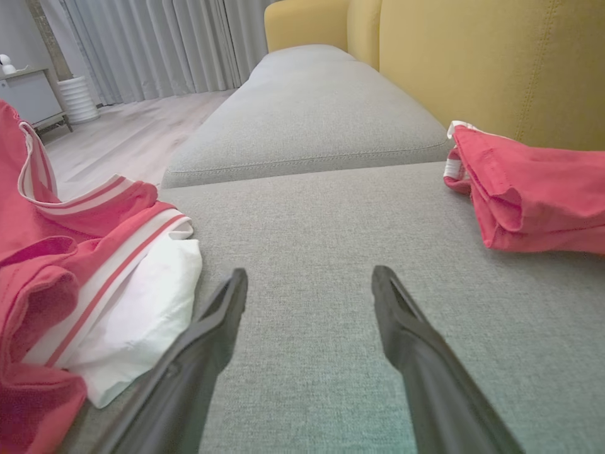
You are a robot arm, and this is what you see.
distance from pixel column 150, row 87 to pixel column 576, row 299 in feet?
The distance is about 13.4 feet.
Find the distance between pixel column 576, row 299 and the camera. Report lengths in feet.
About 0.6 feet from the camera.
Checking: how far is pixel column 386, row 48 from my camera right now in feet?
4.1 feet from the camera.
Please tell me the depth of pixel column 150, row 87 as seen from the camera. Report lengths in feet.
About 11.4 feet from the camera.
